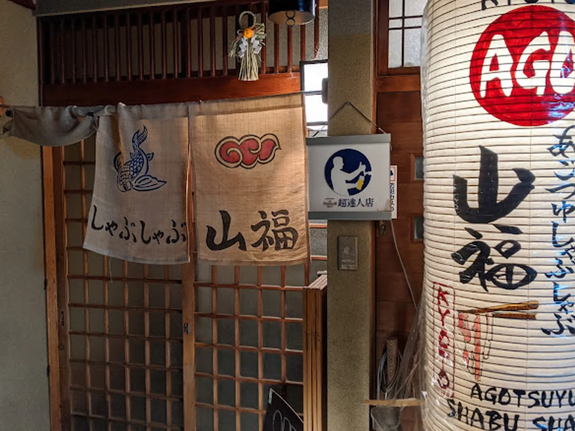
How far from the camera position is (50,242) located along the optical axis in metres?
4.82

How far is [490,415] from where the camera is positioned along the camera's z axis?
2086mm

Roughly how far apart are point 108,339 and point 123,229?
1442 millimetres

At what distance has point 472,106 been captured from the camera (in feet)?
6.82

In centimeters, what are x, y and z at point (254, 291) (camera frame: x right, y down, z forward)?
(-30, 68, 436)

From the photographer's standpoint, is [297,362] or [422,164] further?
[297,362]

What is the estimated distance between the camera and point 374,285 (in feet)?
11.5

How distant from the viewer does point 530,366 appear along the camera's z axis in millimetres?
2026

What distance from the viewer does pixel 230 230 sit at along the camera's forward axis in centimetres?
374

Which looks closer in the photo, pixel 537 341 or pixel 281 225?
pixel 537 341

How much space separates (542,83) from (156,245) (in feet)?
9.81

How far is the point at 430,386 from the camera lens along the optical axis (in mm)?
2403

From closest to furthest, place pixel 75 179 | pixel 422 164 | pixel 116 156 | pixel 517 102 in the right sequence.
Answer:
pixel 517 102 → pixel 422 164 → pixel 116 156 → pixel 75 179

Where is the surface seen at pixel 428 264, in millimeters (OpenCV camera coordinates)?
(718, 249, 2424)

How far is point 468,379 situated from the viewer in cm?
214

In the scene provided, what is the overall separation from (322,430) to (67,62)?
4.03m

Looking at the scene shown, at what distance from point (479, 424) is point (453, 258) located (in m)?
0.74

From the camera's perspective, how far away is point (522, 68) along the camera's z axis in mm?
1981

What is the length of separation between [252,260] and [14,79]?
2.84 meters

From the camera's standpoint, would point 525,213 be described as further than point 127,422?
No

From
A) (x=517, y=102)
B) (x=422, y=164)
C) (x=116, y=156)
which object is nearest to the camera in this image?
(x=517, y=102)

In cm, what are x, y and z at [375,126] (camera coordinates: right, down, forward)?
(62, -63, 338)

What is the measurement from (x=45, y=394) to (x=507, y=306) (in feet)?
15.1
